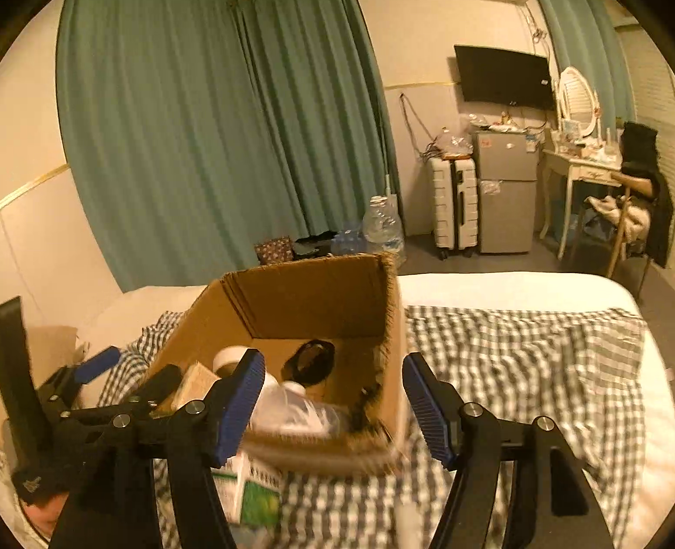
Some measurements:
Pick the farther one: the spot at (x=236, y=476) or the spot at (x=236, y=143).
spot at (x=236, y=143)
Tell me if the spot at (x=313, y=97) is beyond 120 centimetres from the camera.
yes
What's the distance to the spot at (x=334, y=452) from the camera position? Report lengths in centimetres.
17
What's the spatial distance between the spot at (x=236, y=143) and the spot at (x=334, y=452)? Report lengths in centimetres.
185
